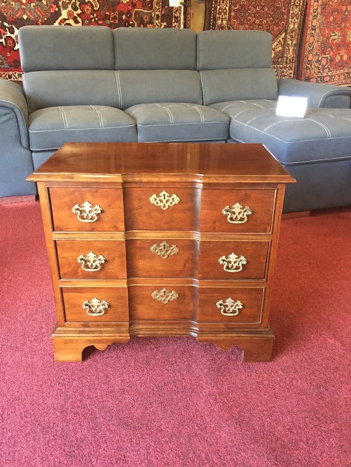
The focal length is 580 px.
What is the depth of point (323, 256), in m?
2.752
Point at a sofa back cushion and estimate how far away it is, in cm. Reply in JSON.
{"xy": [70, 87], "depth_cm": 356.5}
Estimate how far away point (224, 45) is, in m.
3.847
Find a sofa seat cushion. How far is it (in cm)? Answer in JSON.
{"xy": [78, 126], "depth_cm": 312.9}
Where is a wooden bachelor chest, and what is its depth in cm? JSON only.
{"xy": [162, 242], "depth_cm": 204.2}
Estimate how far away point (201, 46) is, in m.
3.832
